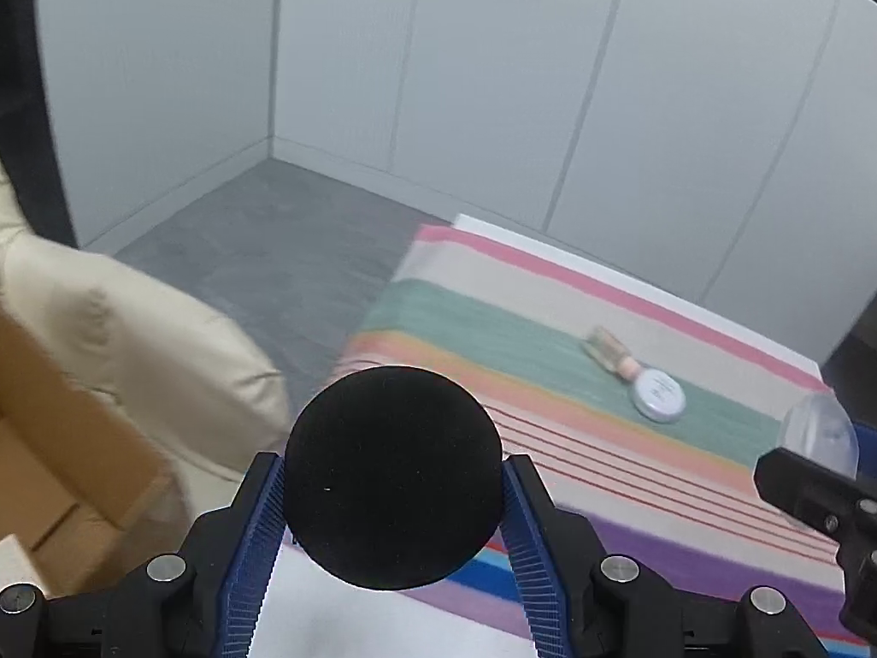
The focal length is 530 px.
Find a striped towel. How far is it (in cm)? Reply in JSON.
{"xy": [489, 314], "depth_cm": 51.3}
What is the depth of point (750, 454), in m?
0.424
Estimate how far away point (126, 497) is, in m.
0.249
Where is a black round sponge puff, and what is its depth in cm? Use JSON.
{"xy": [394, 457], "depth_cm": 11.0}
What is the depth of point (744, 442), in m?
0.434
